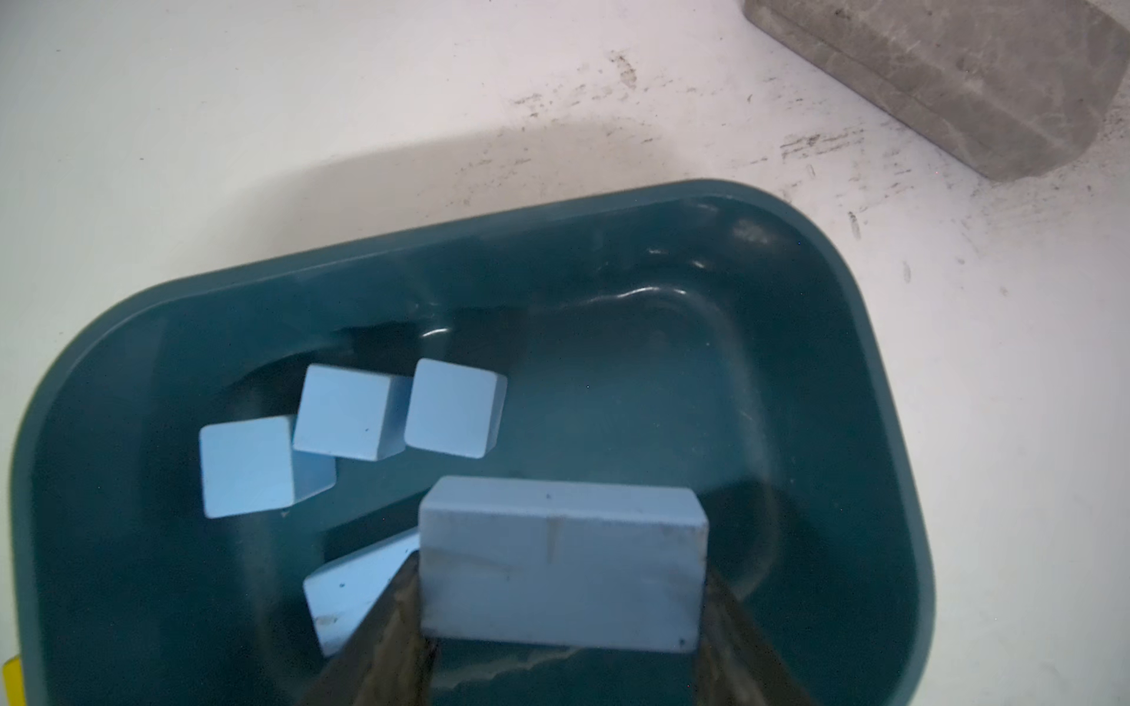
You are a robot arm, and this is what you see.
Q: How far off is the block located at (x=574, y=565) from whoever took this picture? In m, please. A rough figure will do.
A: 0.08
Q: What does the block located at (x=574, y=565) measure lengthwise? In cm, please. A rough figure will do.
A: 6
